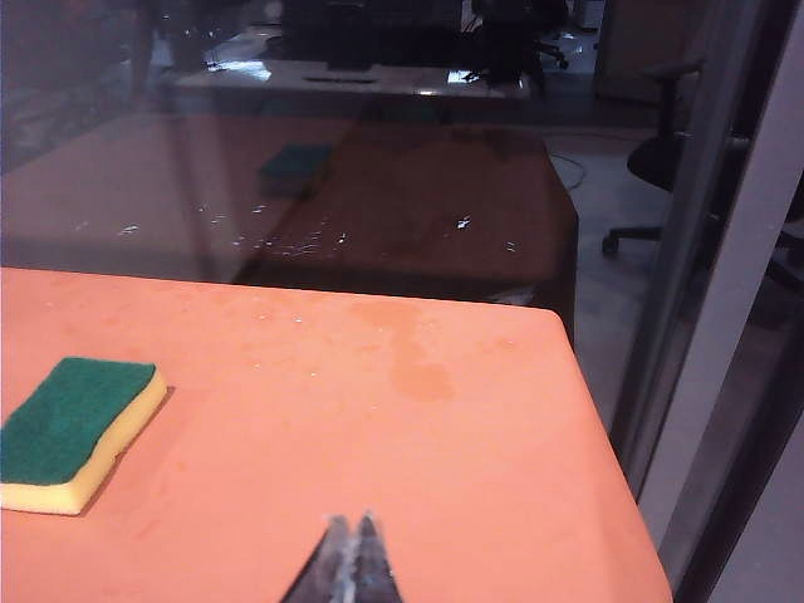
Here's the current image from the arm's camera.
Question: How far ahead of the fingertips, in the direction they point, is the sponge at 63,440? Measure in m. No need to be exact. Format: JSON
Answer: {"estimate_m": 0.17}

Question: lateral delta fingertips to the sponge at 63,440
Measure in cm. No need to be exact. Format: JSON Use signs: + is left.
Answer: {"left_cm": 19}

